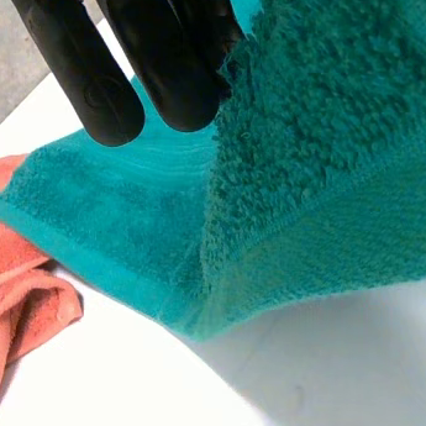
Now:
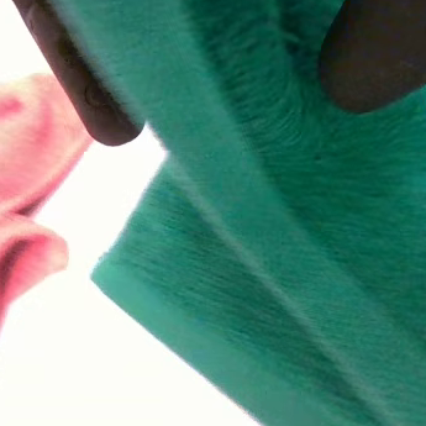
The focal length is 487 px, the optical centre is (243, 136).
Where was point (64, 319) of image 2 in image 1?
[72, 368]
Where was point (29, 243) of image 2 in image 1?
[46, 295]
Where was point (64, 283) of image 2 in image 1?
[75, 334]
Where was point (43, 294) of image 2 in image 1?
[55, 344]
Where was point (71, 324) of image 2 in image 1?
[77, 373]
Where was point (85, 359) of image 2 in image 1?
[87, 407]
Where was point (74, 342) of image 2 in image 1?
[79, 391]
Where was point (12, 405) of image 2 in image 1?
out of view
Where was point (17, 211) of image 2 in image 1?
[40, 268]
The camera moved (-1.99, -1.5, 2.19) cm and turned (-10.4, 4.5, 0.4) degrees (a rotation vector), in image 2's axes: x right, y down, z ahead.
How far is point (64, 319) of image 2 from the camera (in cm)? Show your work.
In image 1: (72, 368)
Lens distortion: small
Without the rotation = (72, 368) rotated by (10.4, -4.5, -0.4) degrees = (42, 273)
Disparity in y = 273 - 319 = -46 px
Pixels from centre = 273 - 136 = 137 px
Depth = (focal length * move down - pixels from centre * move ahead) / disparity = (487 * (-1.5) - 137 * 2.19) / (-46) = (-730.5 - 300.03) / (-46) = -1030.53 / (-46) = 22.4 cm
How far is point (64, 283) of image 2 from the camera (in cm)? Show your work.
In image 1: (75, 334)
Lens distortion: small
Without the rotation = (75, 334) rotated by (10.4, -4.5, -0.4) degrees = (43, 243)
Disparity in y = 243 - 283 = -40 px
Pixels from centre = 243 - 136 = 107 px
Depth = (focal length * move down - pixels from centre * move ahead) / disparity = (487 * (-1.5) - 107 * 2.19) / (-40) = (-730.5 - 234.33) / (-40) = -964.83 / (-40) = 24.1 cm
